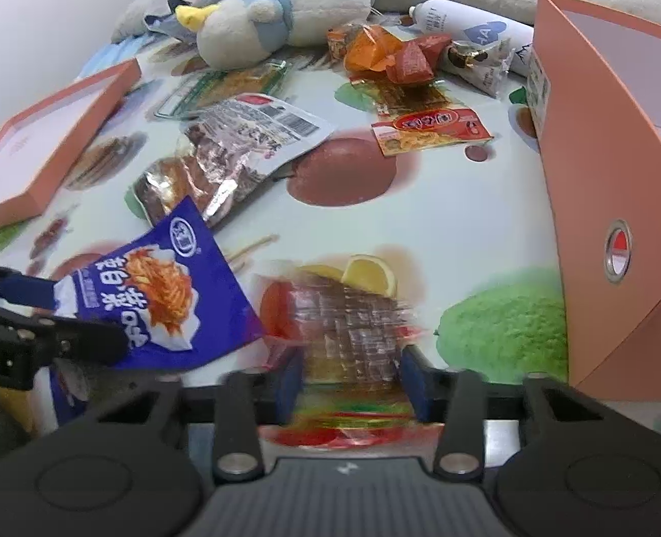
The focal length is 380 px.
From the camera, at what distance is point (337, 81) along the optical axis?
366 millimetres

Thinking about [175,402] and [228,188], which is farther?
[228,188]

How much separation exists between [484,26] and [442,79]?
0.09m

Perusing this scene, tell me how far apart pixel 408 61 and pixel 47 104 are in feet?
2.06

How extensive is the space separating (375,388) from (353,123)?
251 millimetres

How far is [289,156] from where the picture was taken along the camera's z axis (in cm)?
28.4

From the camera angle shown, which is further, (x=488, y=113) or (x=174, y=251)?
(x=488, y=113)

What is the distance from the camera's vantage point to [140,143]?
1.167 ft

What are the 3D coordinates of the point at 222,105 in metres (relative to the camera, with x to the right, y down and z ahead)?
(-0.099, -0.147, 0.310)

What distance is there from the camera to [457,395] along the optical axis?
7.8 centimetres

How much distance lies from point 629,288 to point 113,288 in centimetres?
24.5

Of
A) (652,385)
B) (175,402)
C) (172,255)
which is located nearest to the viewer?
(175,402)

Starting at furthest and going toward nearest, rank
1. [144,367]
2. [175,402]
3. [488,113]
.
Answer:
[488,113] → [144,367] → [175,402]

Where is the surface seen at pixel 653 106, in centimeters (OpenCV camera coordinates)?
(33.3, -17.0, 25.6)

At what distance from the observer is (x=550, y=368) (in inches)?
6.55

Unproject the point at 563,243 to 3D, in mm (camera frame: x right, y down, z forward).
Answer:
(141, -15, 199)

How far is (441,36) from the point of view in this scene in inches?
13.21

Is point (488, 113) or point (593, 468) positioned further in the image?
point (488, 113)

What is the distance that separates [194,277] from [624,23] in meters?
0.42

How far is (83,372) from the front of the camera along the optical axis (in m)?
0.15

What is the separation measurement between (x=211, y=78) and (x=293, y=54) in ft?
0.35

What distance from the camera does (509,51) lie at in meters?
0.31

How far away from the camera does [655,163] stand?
9.0cm
